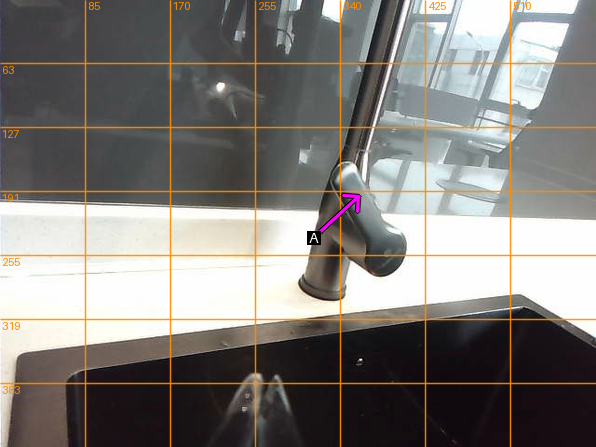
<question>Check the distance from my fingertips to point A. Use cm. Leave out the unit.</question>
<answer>21.3</answer>
